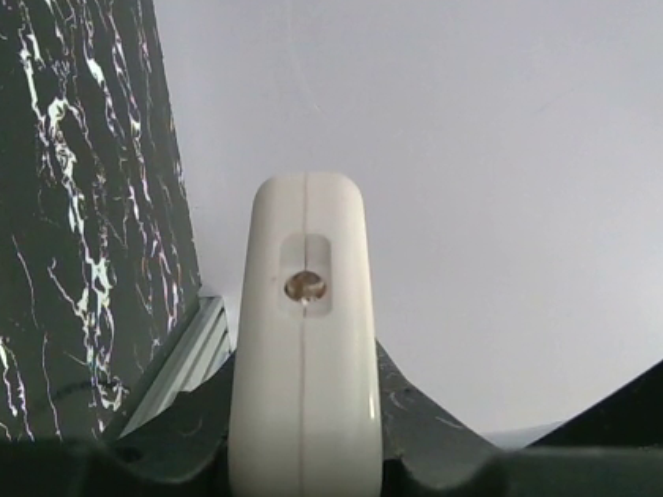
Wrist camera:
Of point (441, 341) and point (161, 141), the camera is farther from point (441, 341).
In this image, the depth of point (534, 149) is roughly 702 mm.
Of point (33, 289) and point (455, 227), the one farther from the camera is point (455, 227).
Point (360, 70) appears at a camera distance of 682 mm.
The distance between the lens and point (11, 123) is 332 mm.
